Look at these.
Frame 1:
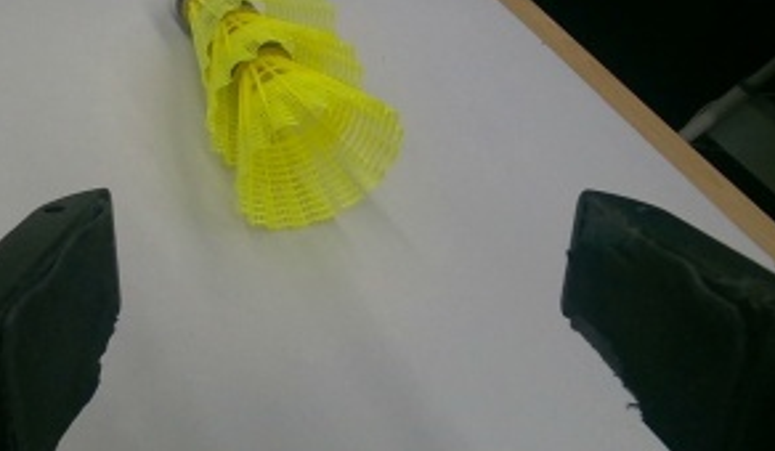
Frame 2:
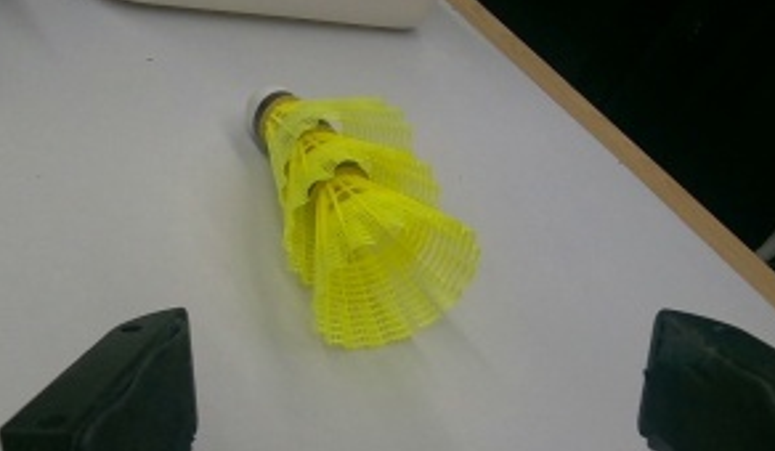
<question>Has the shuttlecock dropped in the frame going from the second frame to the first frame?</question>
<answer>no</answer>
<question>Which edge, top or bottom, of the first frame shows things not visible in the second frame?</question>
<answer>bottom</answer>
